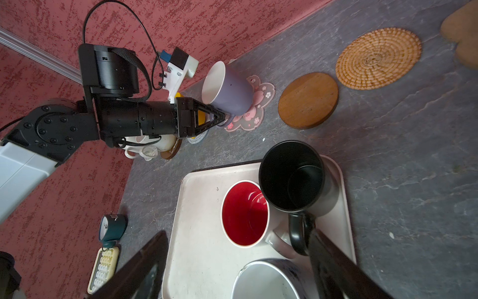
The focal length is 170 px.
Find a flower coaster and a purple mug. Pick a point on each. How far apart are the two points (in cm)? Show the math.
Flower coaster: at (260, 104), depth ≈ 39.9 cm
Purple mug: at (230, 90), depth ≈ 33.1 cm
Gap in the image plane ≈ 7.1 cm
Depth gap = 39.9 − 33.1 = 6.8 cm
Straight-line distance = √(gap in the image plane² + depth gap²) = √(7.1² + 6.8²) = 9.8 cm
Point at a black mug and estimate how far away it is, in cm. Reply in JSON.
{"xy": [291, 176], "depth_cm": 28.6}
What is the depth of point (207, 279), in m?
0.329
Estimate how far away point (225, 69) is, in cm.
32.0
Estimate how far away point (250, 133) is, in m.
0.391
